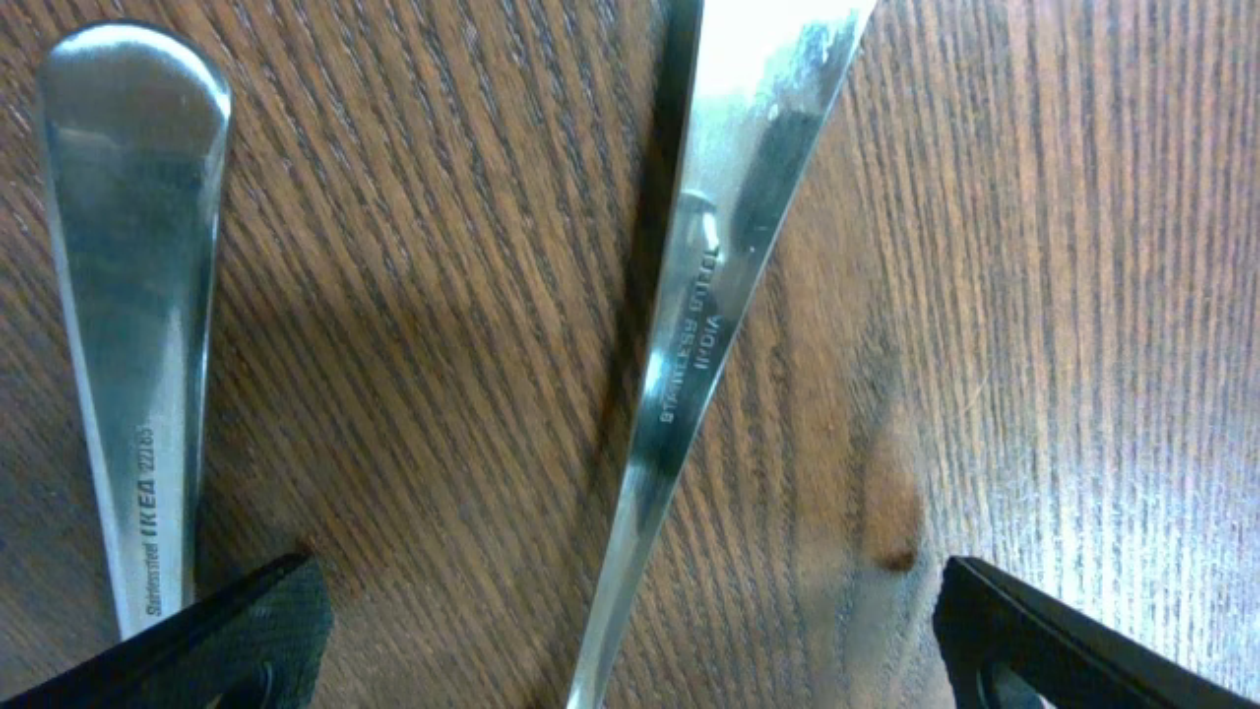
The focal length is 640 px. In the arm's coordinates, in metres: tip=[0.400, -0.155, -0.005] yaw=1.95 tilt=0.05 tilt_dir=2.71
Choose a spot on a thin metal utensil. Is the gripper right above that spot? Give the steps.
Thin metal utensil: pixel (776, 50)
Going straight down, the gripper lands at: (622, 571)
Offset right in the picture ≈ 0.017 m
Offset up in the picture ≈ 0.073 m
Picture right, in the arm's axes = (cos(yaw), sin(yaw)) = (cos(1.95), sin(1.95)) = (-0.370, 0.929)
Picture up, in the arm's axes = (-sin(yaw), cos(yaw)) = (-0.929, -0.370)
Move = offset right × picture right + offset up × picture up = 0.017 × (-0.370, 0.929) + 0.073 × (-0.929, -0.370) = (-0.074, -0.011) m
New position = tip + move = (0.400, -0.155) + (-0.074, -0.011) = (0.326, -0.166) m
Distance to move = √((-0.074)² + (-0.011)²) = 0.075 m
Lined up (within 0.02 m)? 0.075 ≥ 0.02, so no
